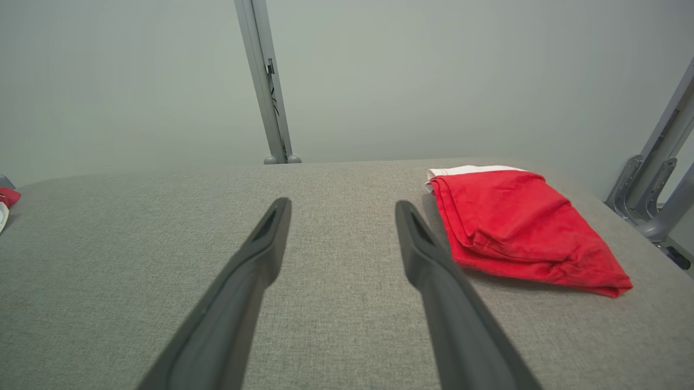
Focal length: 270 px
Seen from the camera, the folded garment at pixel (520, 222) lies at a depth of 24.1 cm.
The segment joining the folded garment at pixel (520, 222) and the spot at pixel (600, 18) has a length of 62.9 cm.
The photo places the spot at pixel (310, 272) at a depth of 25.6 cm.
